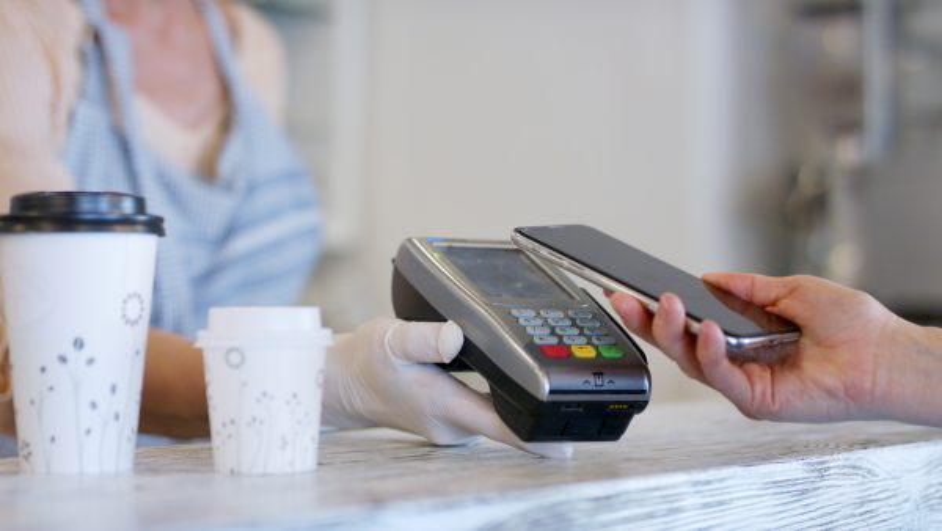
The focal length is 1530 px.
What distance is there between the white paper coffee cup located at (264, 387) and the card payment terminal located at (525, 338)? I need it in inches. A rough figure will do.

5in

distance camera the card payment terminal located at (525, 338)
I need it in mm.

691mm

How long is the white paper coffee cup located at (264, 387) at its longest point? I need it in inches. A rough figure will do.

3in

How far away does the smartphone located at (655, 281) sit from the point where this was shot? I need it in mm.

731mm

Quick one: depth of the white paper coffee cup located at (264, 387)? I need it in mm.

639mm

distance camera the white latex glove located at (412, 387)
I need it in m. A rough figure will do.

0.76m

